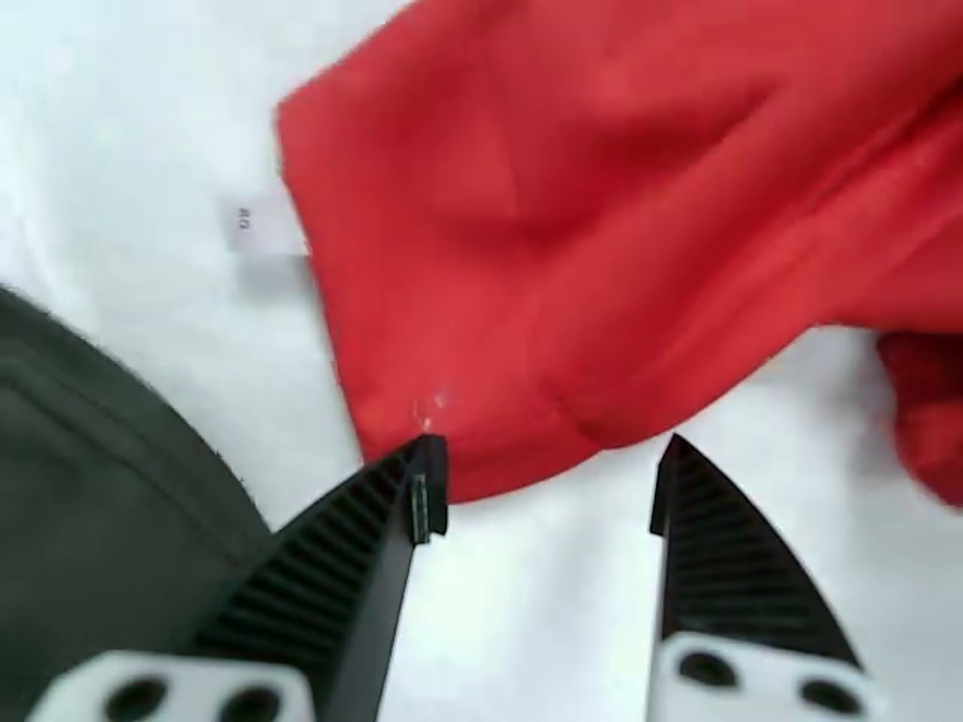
Camera distance of the small white tag near <262, 221>?
[A] 0.08m
[B] 0.58m
[C] 0.15m
[D] 0.29m

C

Wider than 0.037m? I mean the small white tag near <262, 221>.
[A] Yes
[B] No

B

